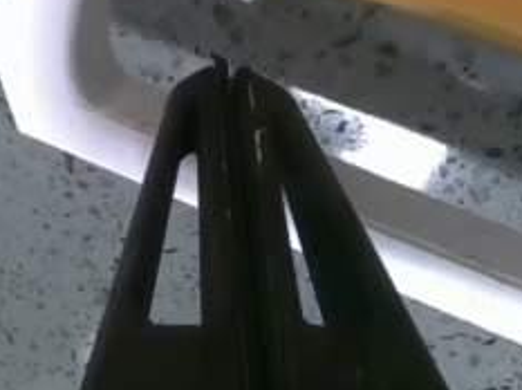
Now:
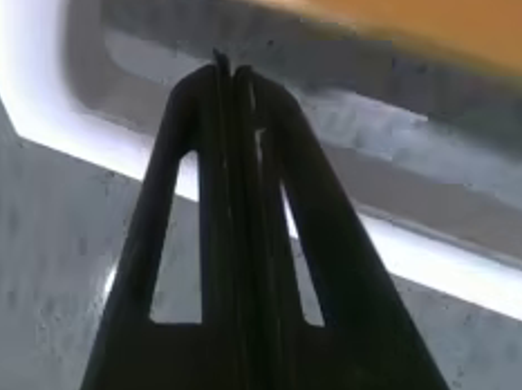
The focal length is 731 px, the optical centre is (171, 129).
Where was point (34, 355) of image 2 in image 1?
out of view
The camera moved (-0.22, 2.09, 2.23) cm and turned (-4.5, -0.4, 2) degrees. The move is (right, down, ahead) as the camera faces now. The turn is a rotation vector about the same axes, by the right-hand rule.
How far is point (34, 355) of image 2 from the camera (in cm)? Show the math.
Same point in image 1: out of view, so can't triangulate
Depth by eye: about 22.8 cm
